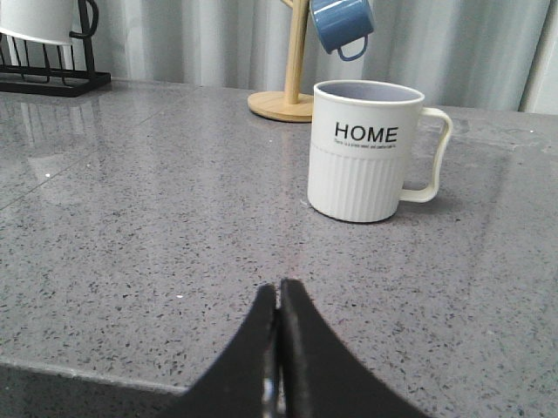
Prompt: What's the camera depth reading for the spot at column 263, row 22? No need to be exact.
Response: Around 28in

Prompt: Straight-line distance, the cup @ column 367, row 151 to the spot at column 466, row 83? No need to be exact.
Response: Around 21in

Prompt: What's the camera's distance to the spot at column 371, row 144? No need to be exact.
Response: Around 12in

Prompt: Tell me: the spot at column 549, row 16 or the spot at column 19, row 332, which is nearer the camera?
Response: The spot at column 19, row 332

Prompt: Tell me how far into the scene the cup @ column 367, row 151 sits, measured from the camera. No need to be exact.
Response: Around 12in

Prompt: What's the depth to the spot at column 547, row 308? No need to be exact.
Response: Around 10in

Prompt: Taking 10in as the threshold, is the spot at column 466, row 83 beyond it from the camera? Yes or no?
Response: Yes

Prompt: Not the pixel distance, the real one: how far is the spot at column 371, row 144 from the spot at column 19, row 332? No need to be exact.
Response: Around 9in

